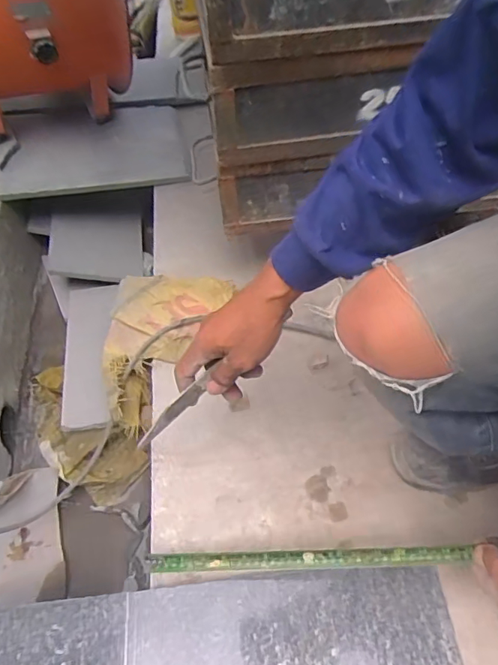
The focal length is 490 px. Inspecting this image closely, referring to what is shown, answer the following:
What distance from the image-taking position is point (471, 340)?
35.9cm

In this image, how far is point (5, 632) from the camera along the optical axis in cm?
58.9

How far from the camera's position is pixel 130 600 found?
60.4 centimetres

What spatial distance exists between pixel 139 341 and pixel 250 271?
0.770 feet

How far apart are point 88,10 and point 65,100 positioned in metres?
0.20

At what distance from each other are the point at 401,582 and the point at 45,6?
3.653 ft

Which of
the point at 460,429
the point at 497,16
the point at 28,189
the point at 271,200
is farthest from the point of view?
the point at 28,189

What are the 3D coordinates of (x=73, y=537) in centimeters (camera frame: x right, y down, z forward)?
(-29.6, 34.5, 82.6)

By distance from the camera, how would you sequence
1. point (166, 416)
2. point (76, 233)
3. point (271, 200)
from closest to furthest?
point (166, 416), point (271, 200), point (76, 233)

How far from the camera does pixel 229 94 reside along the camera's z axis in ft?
1.87

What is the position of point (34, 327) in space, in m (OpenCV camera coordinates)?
(-0.473, -0.011, 1.078)

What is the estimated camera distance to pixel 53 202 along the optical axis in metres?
1.04

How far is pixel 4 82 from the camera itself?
99.7 cm

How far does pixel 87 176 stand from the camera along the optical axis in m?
1.03

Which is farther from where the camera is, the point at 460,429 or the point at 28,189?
the point at 28,189

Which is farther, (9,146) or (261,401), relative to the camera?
(9,146)

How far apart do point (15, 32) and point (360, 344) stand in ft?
3.04

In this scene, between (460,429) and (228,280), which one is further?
(228,280)

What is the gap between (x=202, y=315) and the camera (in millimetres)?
825

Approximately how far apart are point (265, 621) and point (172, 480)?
0.22 metres

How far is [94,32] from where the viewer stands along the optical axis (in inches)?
40.19

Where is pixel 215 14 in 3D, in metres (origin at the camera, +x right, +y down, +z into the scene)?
(-0.034, -0.324, 0.500)

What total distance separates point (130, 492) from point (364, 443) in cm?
42.7
